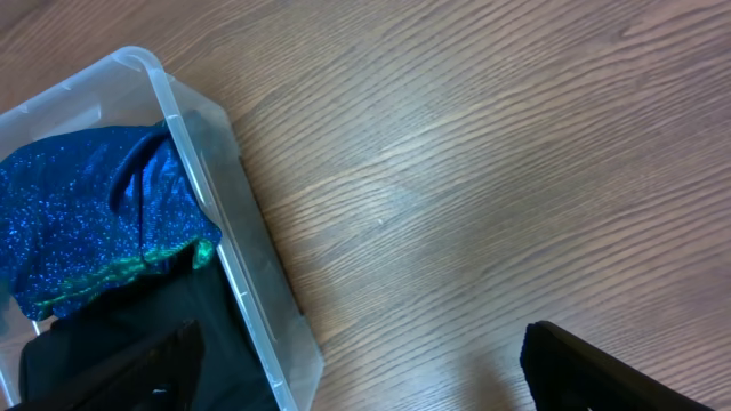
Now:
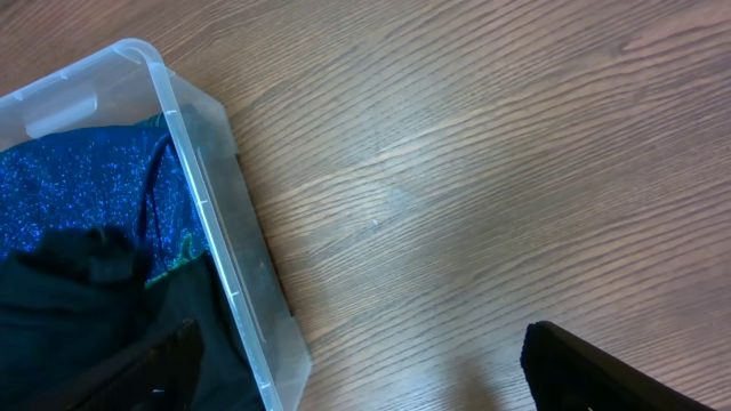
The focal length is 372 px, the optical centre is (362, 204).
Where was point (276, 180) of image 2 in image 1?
[281, 184]
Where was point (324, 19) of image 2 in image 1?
[321, 22]
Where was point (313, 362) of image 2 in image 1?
[325, 363]
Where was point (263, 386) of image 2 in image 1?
[275, 385]
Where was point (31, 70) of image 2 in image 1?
[36, 87]
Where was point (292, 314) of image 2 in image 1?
[303, 316]
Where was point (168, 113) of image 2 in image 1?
[170, 118]
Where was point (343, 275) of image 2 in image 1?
[350, 276]
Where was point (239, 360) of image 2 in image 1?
[250, 364]
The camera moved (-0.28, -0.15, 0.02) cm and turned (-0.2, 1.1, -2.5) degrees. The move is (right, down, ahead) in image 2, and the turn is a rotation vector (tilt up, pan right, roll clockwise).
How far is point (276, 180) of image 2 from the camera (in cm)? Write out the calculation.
Same point in image 1: (281, 184)
Lens distortion: small
With the camera's turn undone = (281, 184) rotated by (0.2, -1.1, 2.5) degrees = (274, 179)
Parallax in x = 274 - 276 = -2 px, too small to triangulate
Depth by eye: about 43.7 cm
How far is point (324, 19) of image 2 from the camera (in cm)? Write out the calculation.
Same point in image 1: (321, 22)
Lens distortion: small
With the camera's turn undone = (321, 22) rotated by (0.2, -1.1, 2.5) degrees = (322, 18)
Parallax in x = 322 - 324 = -2 px, too small to triangulate
Depth by eye: about 41.9 cm
